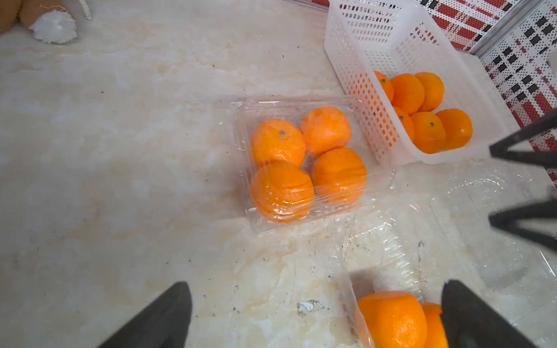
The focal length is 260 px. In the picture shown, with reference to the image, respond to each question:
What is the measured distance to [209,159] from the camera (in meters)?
0.348

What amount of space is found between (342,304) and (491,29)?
88.4 cm

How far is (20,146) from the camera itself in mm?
301

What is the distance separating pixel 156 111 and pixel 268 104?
153mm

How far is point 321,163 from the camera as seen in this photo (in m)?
0.338

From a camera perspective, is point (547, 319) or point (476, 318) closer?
point (476, 318)

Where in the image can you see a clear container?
(240, 113)

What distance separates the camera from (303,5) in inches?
21.68

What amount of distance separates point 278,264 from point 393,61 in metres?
0.502

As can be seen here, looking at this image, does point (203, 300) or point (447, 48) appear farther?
point (447, 48)

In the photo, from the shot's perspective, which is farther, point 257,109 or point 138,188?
point 257,109

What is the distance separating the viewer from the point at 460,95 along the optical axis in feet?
1.477

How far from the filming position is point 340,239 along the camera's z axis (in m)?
0.349

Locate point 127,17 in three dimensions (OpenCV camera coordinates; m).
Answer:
(-0.221, -0.219, 0.402)

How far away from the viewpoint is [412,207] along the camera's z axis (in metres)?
0.401

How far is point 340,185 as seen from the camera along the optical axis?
1.066ft

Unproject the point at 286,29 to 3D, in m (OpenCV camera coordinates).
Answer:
(0.018, -0.270, 0.496)

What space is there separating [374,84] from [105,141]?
34.2cm
